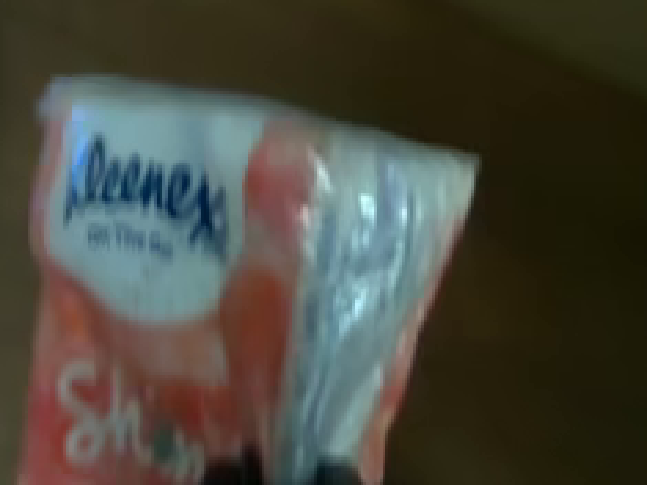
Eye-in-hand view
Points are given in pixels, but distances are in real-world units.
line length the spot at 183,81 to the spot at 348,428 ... 336mm.
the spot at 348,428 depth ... 96mm.
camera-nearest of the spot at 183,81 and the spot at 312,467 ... The spot at 312,467.
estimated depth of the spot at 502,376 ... 510mm.
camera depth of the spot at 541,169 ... 556mm.
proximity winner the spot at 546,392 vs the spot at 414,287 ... The spot at 414,287.
